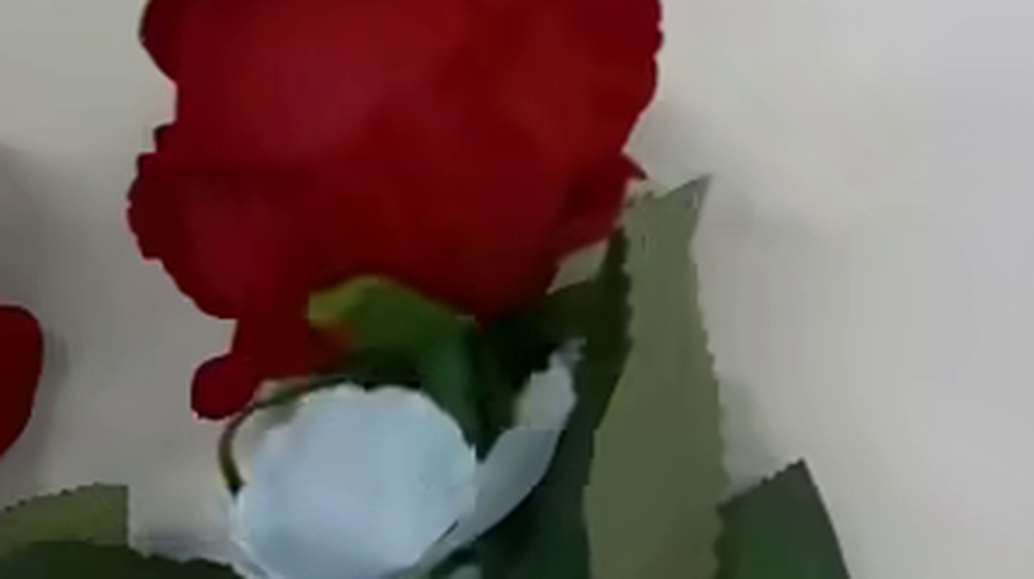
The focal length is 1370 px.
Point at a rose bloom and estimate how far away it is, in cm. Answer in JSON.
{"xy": [435, 105], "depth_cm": 18.5}
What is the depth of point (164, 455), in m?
0.26
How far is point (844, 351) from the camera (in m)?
0.23
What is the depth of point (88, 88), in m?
0.27
